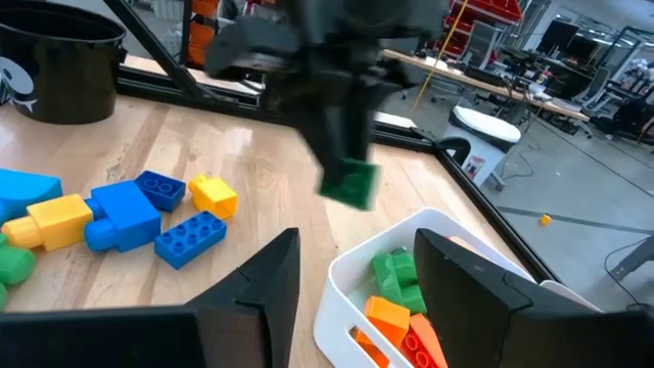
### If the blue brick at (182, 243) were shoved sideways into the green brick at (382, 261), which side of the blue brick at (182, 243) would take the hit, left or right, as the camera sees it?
Right

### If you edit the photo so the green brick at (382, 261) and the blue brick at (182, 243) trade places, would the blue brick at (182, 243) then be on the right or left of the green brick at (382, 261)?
Right

